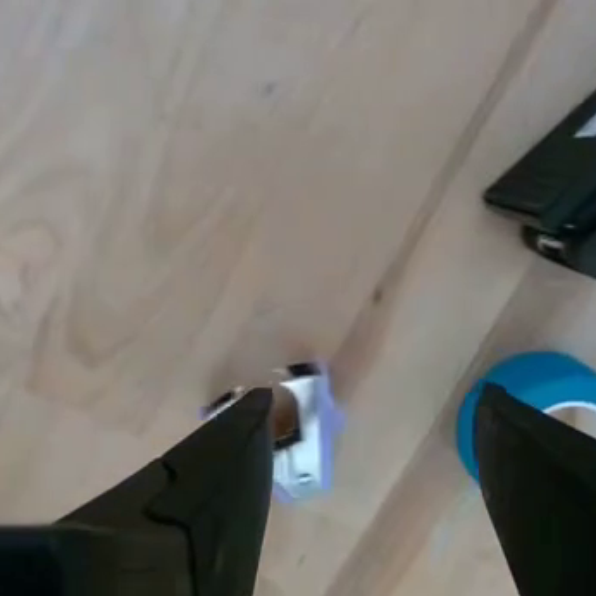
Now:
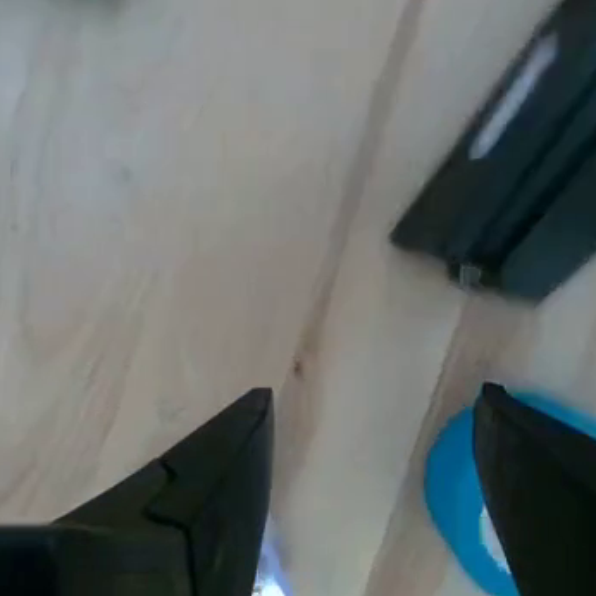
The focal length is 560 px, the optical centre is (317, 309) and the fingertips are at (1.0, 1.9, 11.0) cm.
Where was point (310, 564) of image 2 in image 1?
[350, 461]
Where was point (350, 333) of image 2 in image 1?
[429, 272]
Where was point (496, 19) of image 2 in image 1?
out of view
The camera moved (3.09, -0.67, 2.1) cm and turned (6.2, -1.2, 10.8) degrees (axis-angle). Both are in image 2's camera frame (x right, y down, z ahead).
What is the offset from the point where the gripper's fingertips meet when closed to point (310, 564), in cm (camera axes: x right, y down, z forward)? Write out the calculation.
Match in image 1: (350, 461)
Lens distortion: small
Corrected for the turn = (350, 461) rotated by (-6.2, 1.2, -10.8) degrees = (398, 518)
Disparity in x = 398 - 310 = 88 px
Pixels from centre = 398 - 317 = 81 px
Depth = (focal length × move right - pixels from centre × move ahead) / disparity = (560 × 3.09 - 81 × 2.1) / 88 = (1730.4 - 170.1) / 88 = 1560.3 / 88 = 17.7 cm
Right of the camera = (x - centre x) × depth / focal length = (310 - 317) × 17.7 / 560 = -0.2 cm
Down from the camera = (y - centre y) × depth / focal length = (564 - 309) × 17.7 / 560 = 8.1 cm
From the fingertips = (right, down, depth) - fingertips = (-0.2, 8.1, 17.7) - (1.0, 1.9, 11.0) = (-1.2, 6.2, 6.7) cm
Between the fingers? no
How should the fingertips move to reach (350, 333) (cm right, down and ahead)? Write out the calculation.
Match in image 1: (429, 272)
Lens distortion: small
Corrected for the turn = (429, 272) rotated by (-6.2, 1.2, -10.8) degrees = (438, 311)
Disparity in x = 438 - 350 = 88 px
Pixels from centre = 438 - 317 = 121 px
Depth = (focal length × move right - pixels from centre × move ahead) / disparity = (560 × 3.09 - 121 × 2.1) / 88 = (1730.4 - 254.1) / 88 = 1476.3 / 88 = 16.8 cm
Right of the camera = (x - centre x) × depth / focal length = (350 - 317) × 16.8 / 560 = 1.0 cm
Down from the camera = (y - centre y) × depth / focal length = (333 - 309) × 16.8 / 560 = 0.7 cm
From the fingertips = (right, down, depth) - fingertips = (1.0, 0.7, 16.8) - (1.0, 1.9, 11.0) = (0.0, -1.2, 5.8) cm
Between the fingers? no
